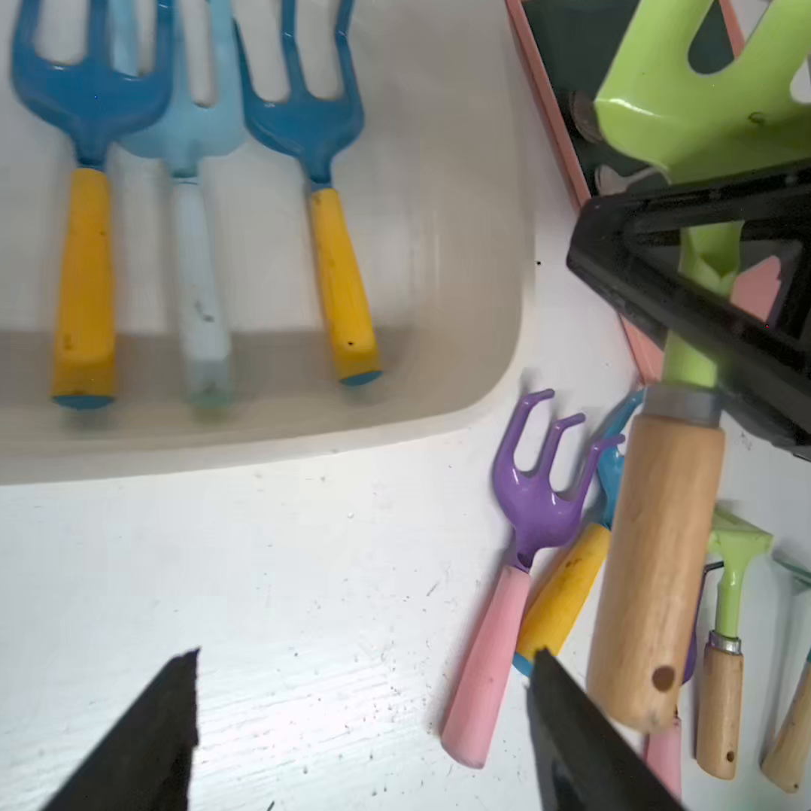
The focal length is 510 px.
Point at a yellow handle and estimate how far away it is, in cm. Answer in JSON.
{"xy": [338, 276], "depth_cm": 27.5}
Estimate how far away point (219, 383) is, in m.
0.24
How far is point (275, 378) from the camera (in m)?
0.28
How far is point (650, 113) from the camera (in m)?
0.14
